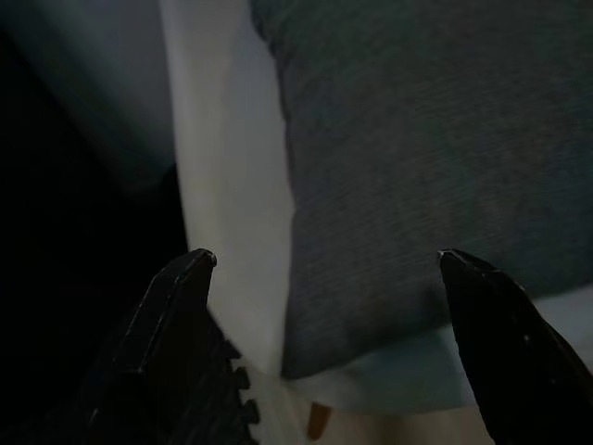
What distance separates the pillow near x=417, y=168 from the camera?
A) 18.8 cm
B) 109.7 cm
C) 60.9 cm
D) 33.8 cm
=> A
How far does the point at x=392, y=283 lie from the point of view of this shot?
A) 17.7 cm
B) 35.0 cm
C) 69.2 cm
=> A
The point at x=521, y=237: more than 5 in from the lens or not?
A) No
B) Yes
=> B
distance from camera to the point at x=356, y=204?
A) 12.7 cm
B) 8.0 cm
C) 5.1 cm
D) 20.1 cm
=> D
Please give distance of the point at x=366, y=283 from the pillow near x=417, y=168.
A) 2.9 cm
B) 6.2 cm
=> B
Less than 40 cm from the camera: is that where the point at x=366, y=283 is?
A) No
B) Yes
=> B
